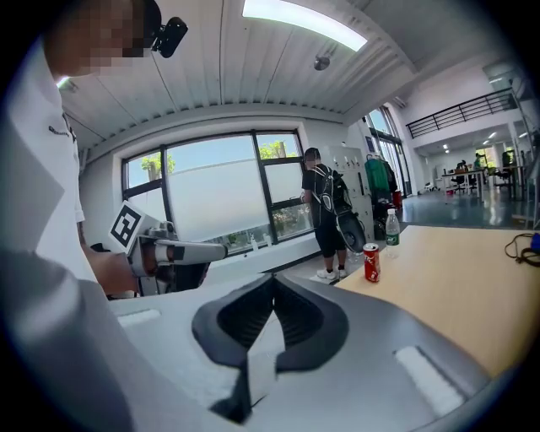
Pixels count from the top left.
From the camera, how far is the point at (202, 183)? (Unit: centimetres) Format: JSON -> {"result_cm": 187.9}
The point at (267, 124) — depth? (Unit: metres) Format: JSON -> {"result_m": 1.951}
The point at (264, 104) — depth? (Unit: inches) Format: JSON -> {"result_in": 68.2}
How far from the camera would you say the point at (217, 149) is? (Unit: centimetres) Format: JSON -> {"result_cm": 193.4}
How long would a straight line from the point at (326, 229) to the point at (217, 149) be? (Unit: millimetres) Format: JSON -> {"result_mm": 2084}
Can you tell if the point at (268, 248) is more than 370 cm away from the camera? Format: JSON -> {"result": false}
